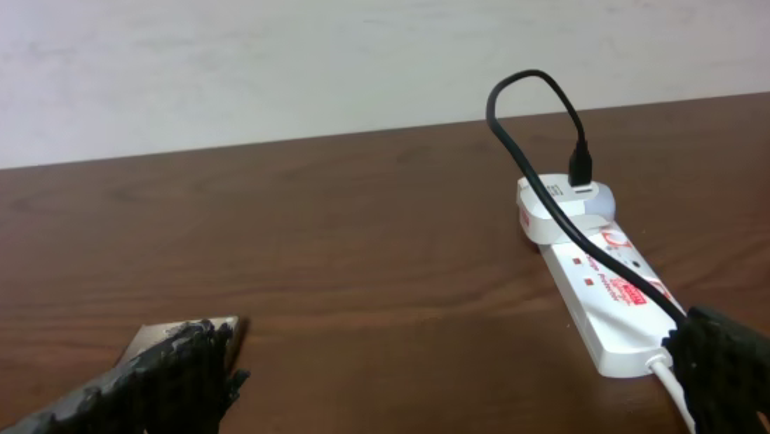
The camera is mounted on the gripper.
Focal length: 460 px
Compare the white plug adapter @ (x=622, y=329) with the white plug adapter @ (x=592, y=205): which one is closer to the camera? The white plug adapter @ (x=622, y=329).
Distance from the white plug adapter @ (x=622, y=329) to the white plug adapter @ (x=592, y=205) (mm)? Roughly 95 millimetres.
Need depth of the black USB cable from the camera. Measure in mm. It's about 336 millimetres away.
